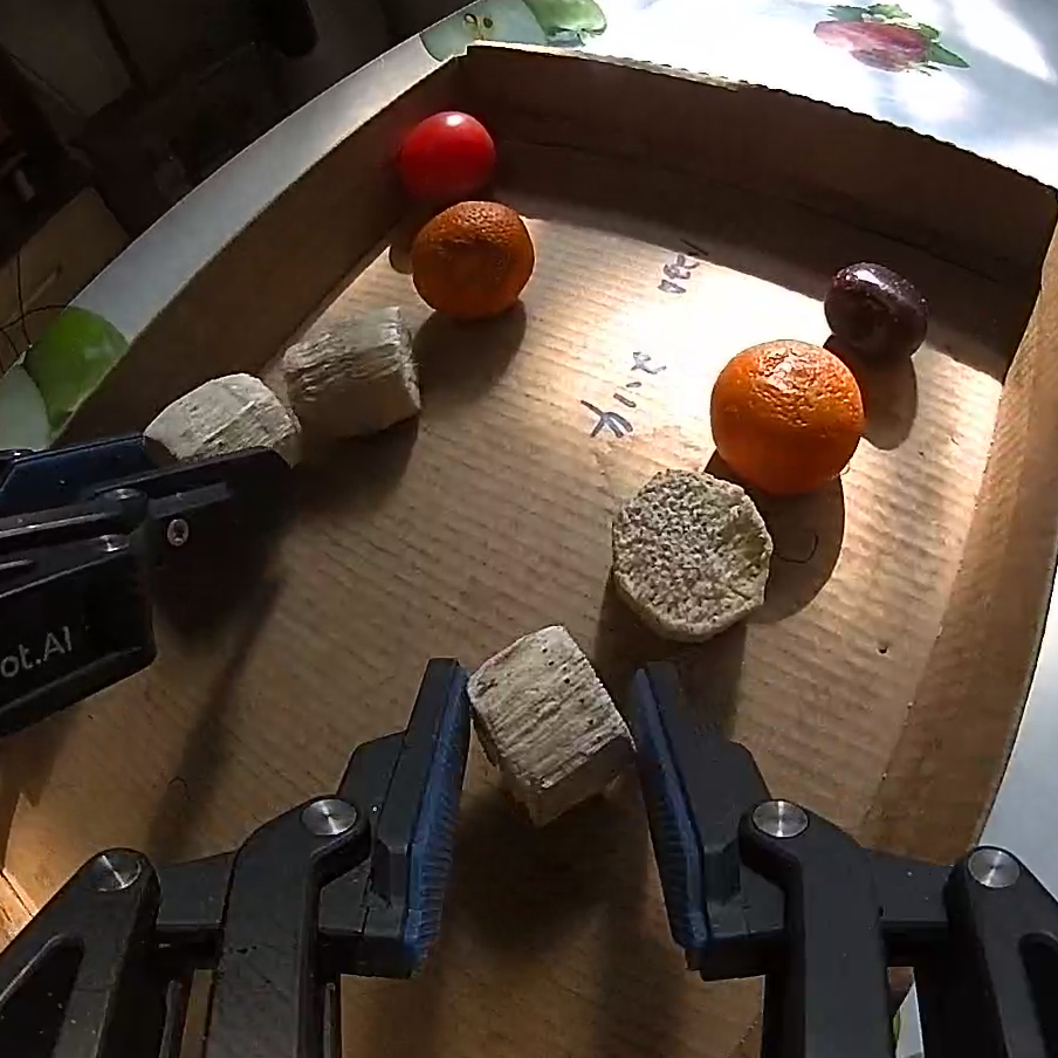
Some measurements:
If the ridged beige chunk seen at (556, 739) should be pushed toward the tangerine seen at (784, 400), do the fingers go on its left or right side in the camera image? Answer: left
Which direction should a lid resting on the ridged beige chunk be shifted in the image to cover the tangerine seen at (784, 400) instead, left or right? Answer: right
